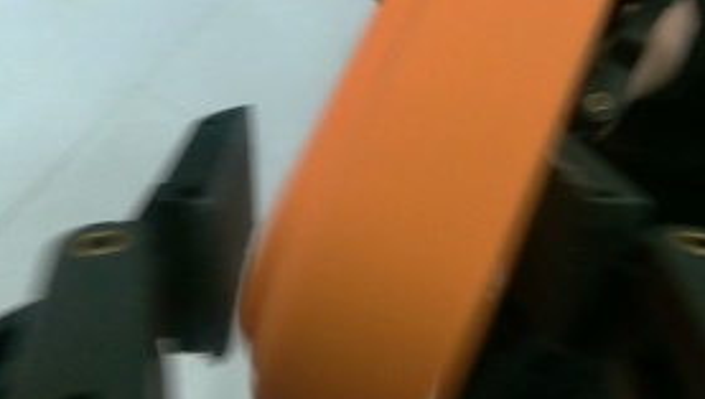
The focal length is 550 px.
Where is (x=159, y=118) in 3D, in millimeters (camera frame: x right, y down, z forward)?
(-101, -42, 284)

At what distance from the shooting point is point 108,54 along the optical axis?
0.292 m

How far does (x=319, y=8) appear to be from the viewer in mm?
431

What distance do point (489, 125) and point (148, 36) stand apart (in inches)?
11.33

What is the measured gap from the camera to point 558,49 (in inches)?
3.13

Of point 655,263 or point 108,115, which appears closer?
point 655,263

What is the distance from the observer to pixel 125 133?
0.876 feet

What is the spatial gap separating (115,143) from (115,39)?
7.7cm

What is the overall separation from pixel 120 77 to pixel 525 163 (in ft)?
0.862

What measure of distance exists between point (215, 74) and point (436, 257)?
0.888 ft

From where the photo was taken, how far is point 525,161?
0.250 feet

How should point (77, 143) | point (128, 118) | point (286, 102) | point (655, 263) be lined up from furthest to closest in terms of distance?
point (286, 102)
point (128, 118)
point (77, 143)
point (655, 263)

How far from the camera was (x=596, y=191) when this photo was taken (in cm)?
8.8

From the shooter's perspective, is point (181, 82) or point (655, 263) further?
point (181, 82)

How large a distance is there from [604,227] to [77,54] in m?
0.278

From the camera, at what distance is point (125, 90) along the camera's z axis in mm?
283

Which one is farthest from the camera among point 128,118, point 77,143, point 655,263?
point 128,118

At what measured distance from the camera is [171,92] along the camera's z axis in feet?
0.981

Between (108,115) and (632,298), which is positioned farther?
(108,115)

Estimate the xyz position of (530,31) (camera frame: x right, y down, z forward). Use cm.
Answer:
(2.5, -2.4, 8.0)

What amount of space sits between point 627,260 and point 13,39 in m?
0.290

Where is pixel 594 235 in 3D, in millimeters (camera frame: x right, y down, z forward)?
(37, 6, 87)

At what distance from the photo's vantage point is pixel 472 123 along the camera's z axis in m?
0.083
